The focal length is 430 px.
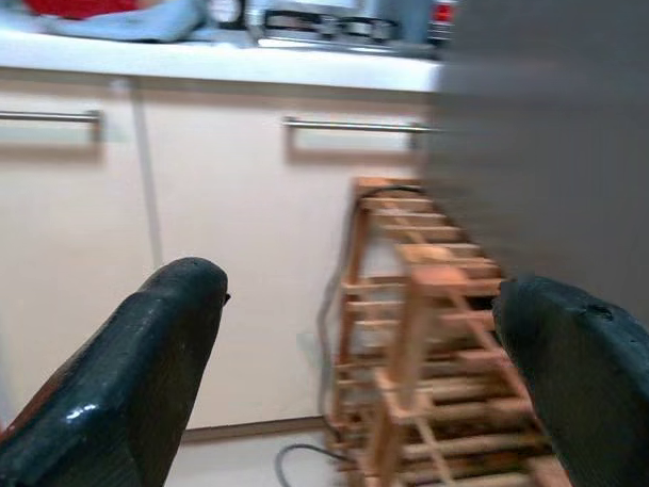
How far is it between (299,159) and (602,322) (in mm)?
560

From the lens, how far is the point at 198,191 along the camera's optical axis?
606 mm

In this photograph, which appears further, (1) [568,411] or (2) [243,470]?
(2) [243,470]

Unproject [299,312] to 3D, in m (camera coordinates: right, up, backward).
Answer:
(-0.043, -0.121, -0.757)

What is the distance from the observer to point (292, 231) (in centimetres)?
66.6

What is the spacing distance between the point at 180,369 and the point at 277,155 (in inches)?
21.52

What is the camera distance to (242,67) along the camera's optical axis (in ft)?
1.731

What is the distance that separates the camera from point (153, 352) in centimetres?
6.5

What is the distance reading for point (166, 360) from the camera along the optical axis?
69 millimetres

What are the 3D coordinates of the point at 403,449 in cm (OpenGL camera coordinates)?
(10.0, -26.3, -55.0)

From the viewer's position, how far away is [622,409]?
0.064m

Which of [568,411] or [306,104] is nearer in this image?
[568,411]

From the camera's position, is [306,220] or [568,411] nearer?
[568,411]

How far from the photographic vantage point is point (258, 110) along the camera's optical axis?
56.7 centimetres

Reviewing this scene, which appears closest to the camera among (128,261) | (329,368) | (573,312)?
(573,312)

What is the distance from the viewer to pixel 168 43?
21.00 inches

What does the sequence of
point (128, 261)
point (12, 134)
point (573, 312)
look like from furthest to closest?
point (128, 261)
point (12, 134)
point (573, 312)

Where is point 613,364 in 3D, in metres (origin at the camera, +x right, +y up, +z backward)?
(0.044, -0.019, -0.066)

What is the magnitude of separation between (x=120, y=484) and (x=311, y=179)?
58.1 cm

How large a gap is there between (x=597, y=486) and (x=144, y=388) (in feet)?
0.243

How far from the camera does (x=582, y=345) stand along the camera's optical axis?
0.238ft

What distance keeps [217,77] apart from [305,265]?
313 mm

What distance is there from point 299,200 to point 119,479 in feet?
1.934
